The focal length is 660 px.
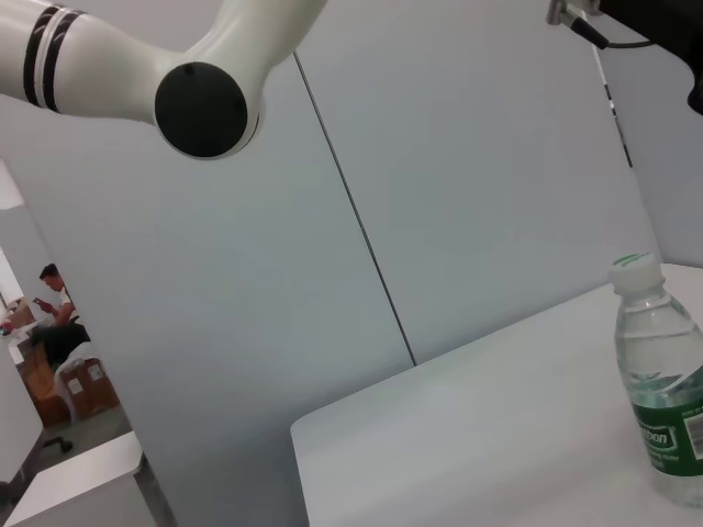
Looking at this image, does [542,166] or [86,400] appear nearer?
[542,166]

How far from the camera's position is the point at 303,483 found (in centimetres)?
72.7

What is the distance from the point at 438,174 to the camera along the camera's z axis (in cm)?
94.3

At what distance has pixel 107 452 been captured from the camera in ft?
6.092

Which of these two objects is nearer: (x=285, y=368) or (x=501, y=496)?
(x=501, y=496)

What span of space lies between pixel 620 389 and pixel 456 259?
34.0 cm

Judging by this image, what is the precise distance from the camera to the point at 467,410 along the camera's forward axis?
0.751 meters

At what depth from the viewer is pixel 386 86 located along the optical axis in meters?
0.918

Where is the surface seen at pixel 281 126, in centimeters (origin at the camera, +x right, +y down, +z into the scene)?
(-10.4, -18.7, 90.1)

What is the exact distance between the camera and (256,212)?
90.8 centimetres

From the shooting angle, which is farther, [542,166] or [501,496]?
[542,166]

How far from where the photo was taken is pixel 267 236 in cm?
91.3

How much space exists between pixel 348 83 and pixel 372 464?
50.3 centimetres

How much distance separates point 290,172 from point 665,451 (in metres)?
0.600

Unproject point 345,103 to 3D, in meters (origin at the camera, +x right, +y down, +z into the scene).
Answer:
(-0.019, -0.221, 0.912)

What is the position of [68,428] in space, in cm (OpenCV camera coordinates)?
(-200.7, 113.4, 464.5)

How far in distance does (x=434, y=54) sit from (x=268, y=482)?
0.644m

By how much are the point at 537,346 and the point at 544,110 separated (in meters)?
0.341

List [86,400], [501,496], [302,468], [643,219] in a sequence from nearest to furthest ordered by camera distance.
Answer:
[501,496] → [302,468] → [643,219] → [86,400]

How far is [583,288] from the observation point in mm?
992

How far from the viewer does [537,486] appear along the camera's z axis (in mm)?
561

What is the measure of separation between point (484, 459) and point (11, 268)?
211.05 inches

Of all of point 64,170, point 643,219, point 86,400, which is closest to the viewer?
point 64,170
